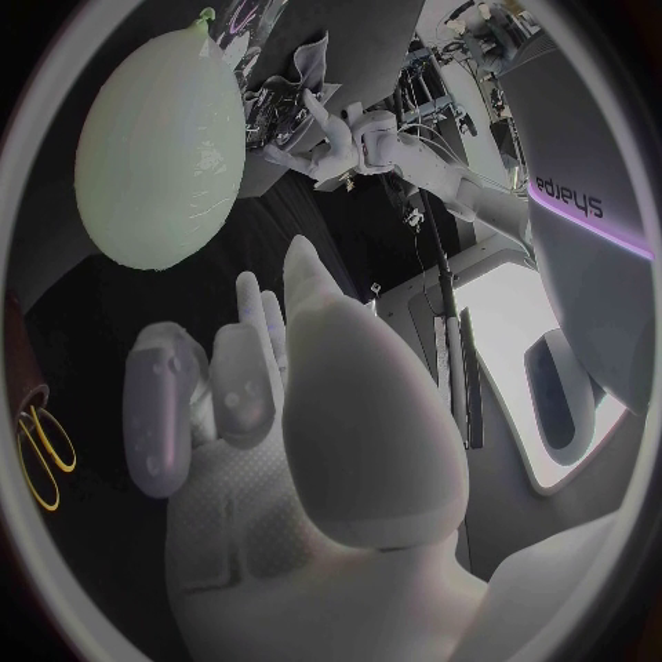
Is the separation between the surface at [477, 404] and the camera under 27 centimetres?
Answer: No.
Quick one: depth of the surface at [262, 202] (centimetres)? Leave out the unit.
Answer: 126.8
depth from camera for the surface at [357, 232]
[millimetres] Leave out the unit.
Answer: 2645
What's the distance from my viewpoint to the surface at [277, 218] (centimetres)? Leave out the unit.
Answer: 142.2
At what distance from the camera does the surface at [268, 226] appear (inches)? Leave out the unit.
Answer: 49.1
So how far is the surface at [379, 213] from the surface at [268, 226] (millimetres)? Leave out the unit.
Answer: 1801
